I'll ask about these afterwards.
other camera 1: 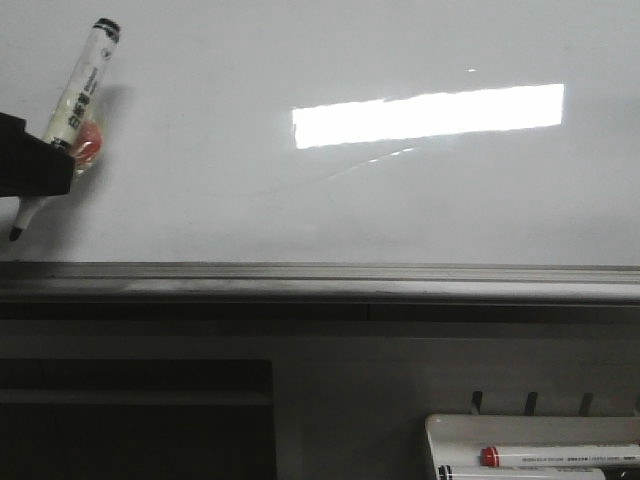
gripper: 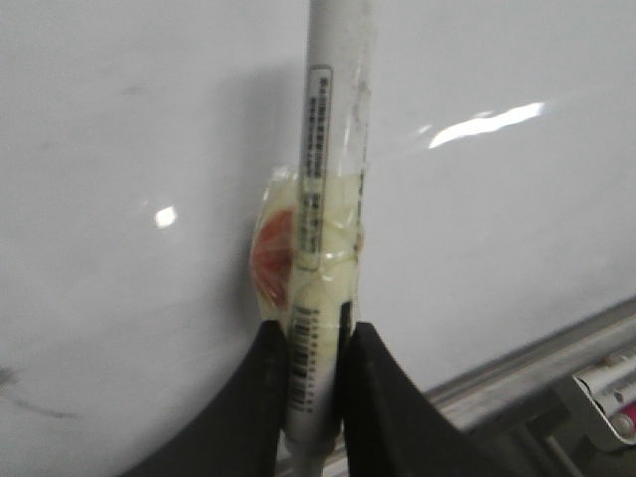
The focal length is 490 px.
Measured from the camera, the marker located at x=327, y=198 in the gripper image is 9.0 cm away.
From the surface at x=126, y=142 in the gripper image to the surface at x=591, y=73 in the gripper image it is 16.1 cm.
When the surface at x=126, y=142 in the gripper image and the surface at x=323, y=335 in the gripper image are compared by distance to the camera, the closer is the surface at x=323, y=335 in the gripper image.
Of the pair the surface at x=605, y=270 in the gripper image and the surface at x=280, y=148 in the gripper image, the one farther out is the surface at x=605, y=270 in the gripper image.
